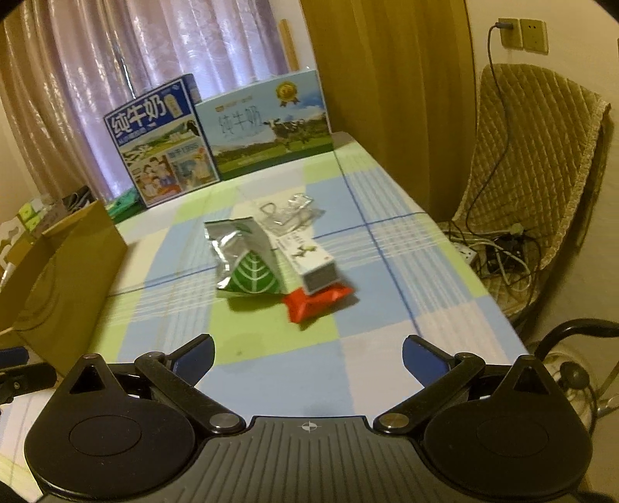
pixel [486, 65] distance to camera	52.9 centimeters
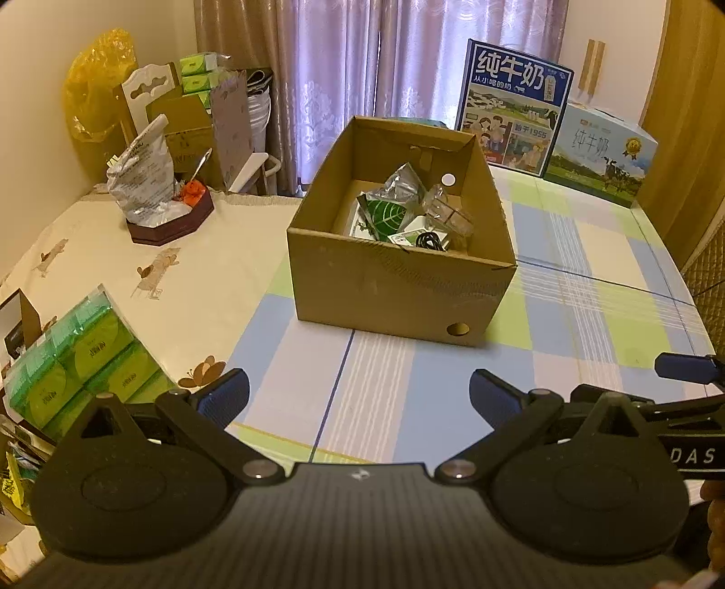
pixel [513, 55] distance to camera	49.6 centimeters
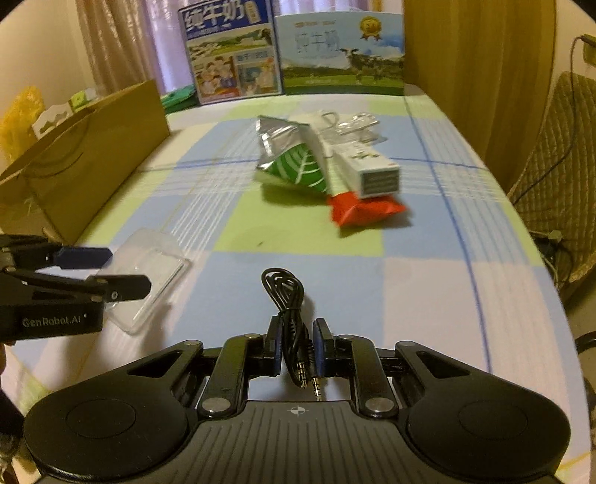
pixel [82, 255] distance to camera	17.7 centimeters
